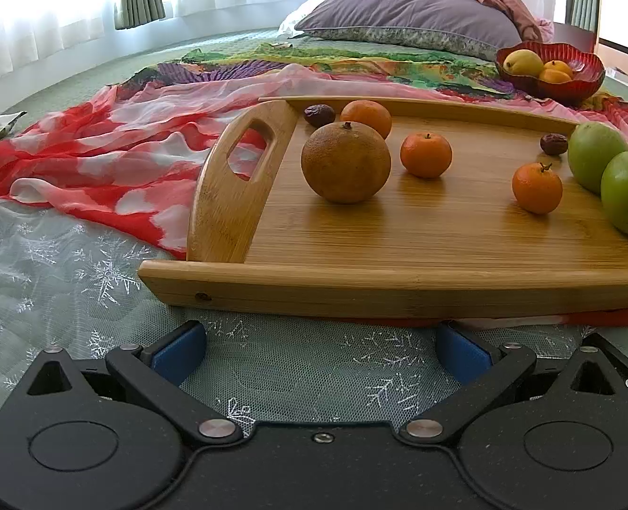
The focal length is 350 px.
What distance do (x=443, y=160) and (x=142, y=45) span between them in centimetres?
190.8

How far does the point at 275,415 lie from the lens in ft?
0.393

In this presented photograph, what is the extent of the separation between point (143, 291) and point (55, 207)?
16.6 centimetres

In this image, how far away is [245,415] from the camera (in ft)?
0.393

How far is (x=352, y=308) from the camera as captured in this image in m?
0.145

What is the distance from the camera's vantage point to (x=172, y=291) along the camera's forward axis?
0.151 m

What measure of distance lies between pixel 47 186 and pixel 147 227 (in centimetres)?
16.1

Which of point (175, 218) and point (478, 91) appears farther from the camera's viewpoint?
point (478, 91)

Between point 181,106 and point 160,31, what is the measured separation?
5.091 ft

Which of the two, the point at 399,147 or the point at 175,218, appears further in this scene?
the point at 399,147

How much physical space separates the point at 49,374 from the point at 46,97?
1.187 meters

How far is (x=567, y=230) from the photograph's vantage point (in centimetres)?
18.2

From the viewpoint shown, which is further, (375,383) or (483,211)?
(483,211)

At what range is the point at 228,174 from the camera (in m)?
0.202

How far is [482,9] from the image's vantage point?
730mm

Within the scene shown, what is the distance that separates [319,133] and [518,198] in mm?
132

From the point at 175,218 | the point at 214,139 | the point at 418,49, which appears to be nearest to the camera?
the point at 175,218

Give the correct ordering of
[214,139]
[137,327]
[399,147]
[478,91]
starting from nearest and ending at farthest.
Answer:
[137,327] < [399,147] < [214,139] < [478,91]

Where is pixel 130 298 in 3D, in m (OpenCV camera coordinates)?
(-0.095, 0.023, 0.164)

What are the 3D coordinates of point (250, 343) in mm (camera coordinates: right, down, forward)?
(-27, 37, 144)

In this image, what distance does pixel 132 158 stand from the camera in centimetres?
26.6

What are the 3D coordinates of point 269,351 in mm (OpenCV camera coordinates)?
(-19, 40, 141)

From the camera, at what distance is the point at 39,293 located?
0.170 m
